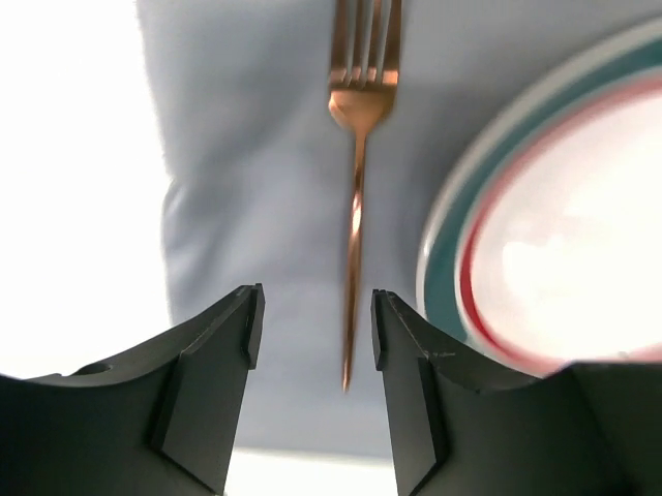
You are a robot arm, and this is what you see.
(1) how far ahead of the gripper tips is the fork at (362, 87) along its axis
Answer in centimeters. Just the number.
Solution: 7.3
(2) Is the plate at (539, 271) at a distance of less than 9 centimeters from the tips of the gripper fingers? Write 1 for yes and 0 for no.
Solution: 0
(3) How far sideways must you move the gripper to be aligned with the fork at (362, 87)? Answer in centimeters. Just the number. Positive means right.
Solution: 1.8
